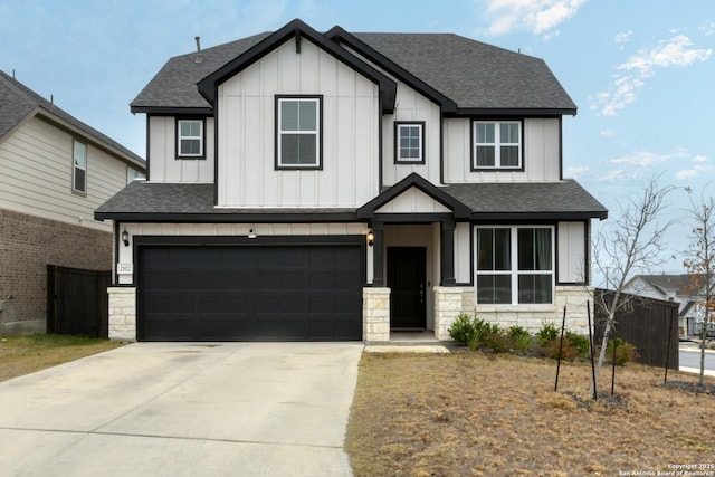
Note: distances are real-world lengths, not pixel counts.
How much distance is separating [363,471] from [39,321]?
14890mm

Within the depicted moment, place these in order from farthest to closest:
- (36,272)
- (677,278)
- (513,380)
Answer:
(677,278), (36,272), (513,380)

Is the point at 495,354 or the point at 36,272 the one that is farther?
the point at 36,272

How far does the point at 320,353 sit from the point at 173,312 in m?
4.21

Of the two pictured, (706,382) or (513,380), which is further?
(706,382)

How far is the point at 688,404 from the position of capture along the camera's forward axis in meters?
8.78

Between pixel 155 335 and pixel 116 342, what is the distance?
89 centimetres

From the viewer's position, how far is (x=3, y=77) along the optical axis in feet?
60.7

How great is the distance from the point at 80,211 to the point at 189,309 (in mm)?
7642

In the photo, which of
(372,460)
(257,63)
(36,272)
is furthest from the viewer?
(36,272)

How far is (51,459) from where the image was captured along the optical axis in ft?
19.0

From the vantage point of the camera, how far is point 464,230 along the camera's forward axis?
589 inches

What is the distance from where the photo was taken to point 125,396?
8.60 meters

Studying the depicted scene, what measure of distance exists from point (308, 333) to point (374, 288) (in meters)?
1.99

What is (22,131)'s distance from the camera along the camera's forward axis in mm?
16672

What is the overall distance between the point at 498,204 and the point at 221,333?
743 centimetres

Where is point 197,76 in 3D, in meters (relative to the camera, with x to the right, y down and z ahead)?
(-4.69, -4.74, 17.64)

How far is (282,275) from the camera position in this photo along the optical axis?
48.0 feet

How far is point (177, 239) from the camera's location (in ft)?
47.9

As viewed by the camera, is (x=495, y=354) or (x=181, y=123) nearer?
(x=495, y=354)

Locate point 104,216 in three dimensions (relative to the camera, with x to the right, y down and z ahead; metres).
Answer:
(-5.93, -0.52, 14.12)

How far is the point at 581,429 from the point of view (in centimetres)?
691

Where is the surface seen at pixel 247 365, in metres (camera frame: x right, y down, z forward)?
(-2.04, 2.37, 11.20)
